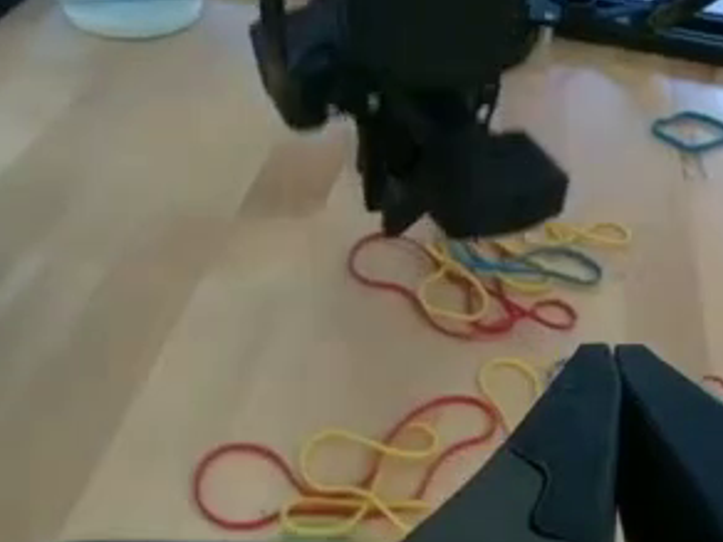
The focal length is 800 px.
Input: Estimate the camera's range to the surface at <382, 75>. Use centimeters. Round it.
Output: Its depth is about 30 centimeters.
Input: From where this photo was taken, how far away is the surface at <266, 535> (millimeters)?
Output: 347 millimeters.
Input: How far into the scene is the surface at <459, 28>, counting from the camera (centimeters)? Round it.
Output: Estimated at 28 centimeters.
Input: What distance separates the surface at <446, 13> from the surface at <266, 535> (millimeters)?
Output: They're about 222 millimeters apart.
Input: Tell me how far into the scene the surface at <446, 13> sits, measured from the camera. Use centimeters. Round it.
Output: I'd estimate 28 centimeters.
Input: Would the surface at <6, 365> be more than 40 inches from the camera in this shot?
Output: no
